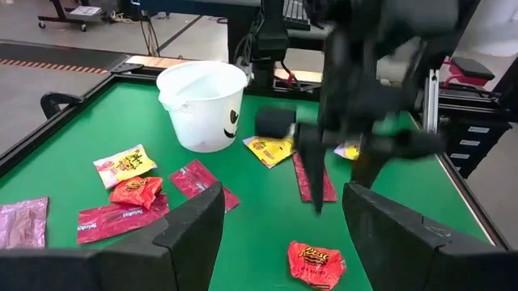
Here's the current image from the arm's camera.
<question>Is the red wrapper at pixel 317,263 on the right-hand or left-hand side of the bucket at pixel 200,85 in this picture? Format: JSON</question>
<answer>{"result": "right"}</answer>
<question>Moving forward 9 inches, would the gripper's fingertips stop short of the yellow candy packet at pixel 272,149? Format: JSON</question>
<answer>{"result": true}</answer>
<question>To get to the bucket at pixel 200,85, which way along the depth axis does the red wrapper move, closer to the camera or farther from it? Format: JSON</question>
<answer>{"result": "farther"}</answer>
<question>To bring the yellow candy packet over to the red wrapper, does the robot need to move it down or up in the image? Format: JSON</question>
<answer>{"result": "down"}</answer>
